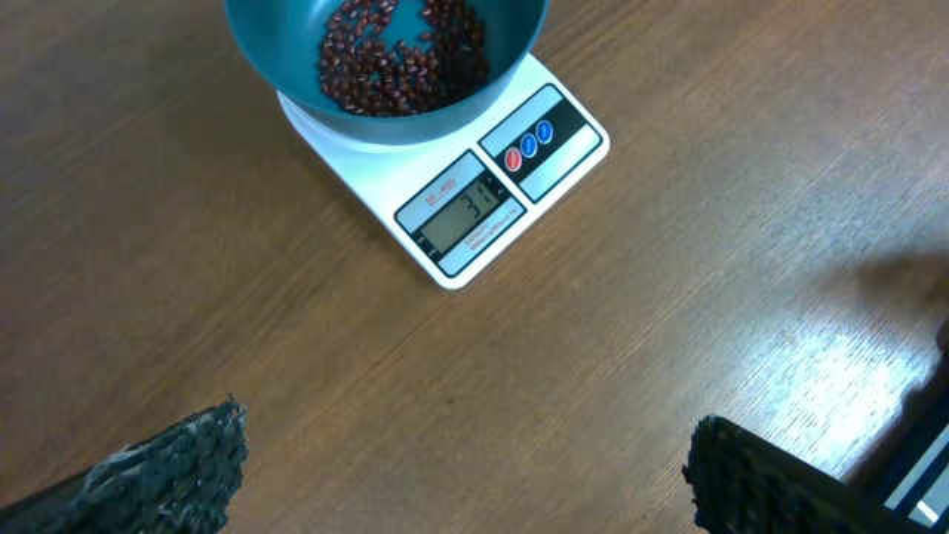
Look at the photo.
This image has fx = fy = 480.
Relative to where the gripper currently aims, the bowl near x=282, y=54 lies 0.112 metres to the left and 0.061 metres up.
The remaining forward travel before the fingers are even with the bowl near x=282, y=54 is 0.234 metres.
The remaining forward travel before the fingers are even with the scale near x=473, y=208 is 0.224 metres.
